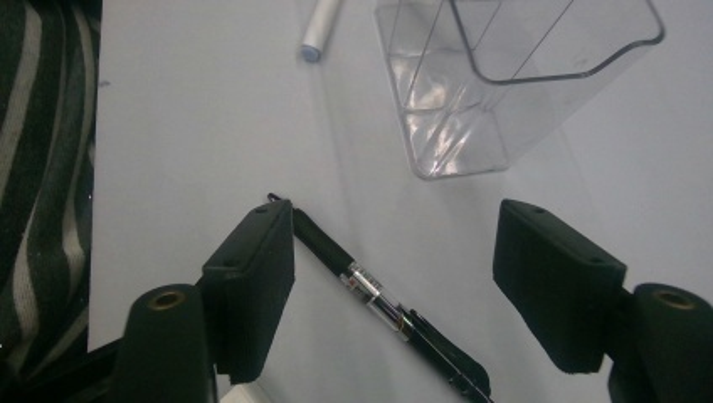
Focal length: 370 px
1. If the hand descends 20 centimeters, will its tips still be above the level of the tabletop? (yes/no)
no
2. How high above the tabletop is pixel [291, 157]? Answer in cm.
~0.0 centimeters
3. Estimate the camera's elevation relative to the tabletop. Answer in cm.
~18.1 centimeters
